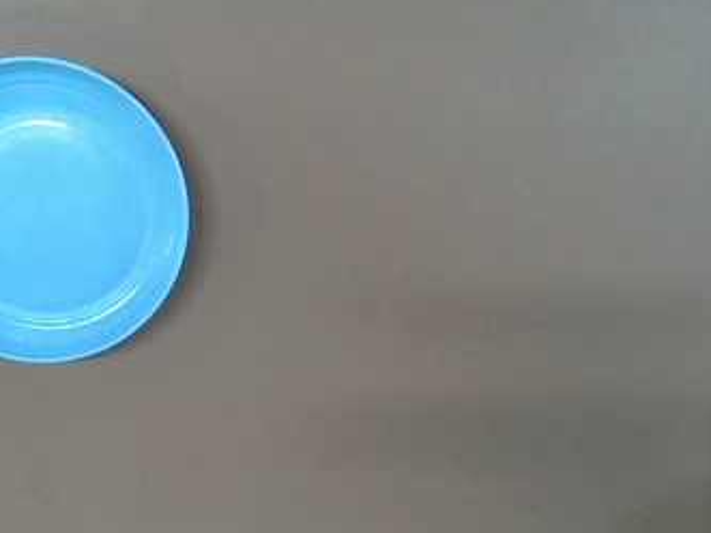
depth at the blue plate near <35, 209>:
0.53 metres
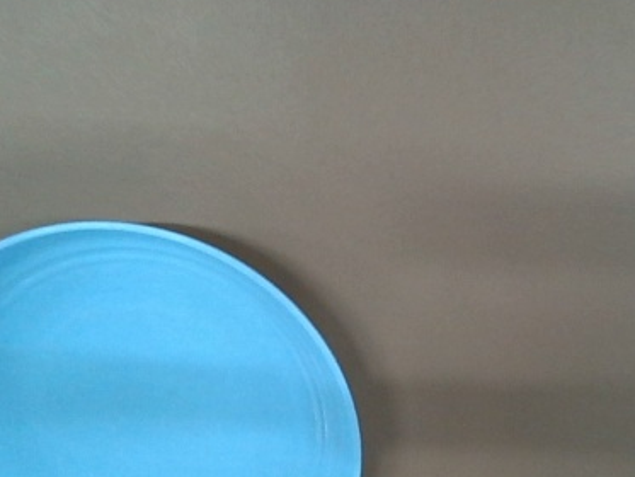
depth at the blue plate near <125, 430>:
0.30 metres
